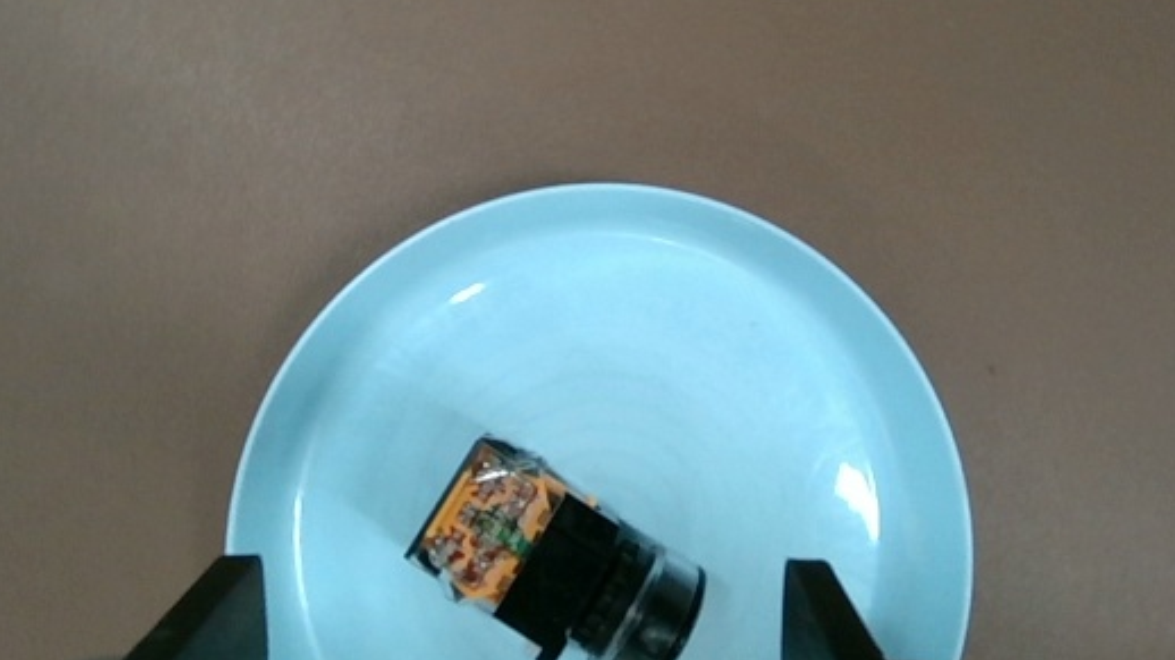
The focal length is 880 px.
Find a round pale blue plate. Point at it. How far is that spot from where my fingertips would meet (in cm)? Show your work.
Where the fingertips would meet: pixel (523, 607), depth: about 16.4 cm
Round pale blue plate: pixel (645, 334), depth: about 23.9 cm
Ahead = object depth - fingertip depth = 23.9 - 16.4 = 7.5 cm
Right of the fingertips: about 2.8 cm
Down from the fingertips: about -4.6 cm
Total distance = sqrt(ahead^2 + right^2 + down^2) = sqrt(7.5^2 + 2.8^2 + (-4.6)^2) = 9.2 cm
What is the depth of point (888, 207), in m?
0.25
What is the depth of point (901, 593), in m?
0.23
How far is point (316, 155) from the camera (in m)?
0.24
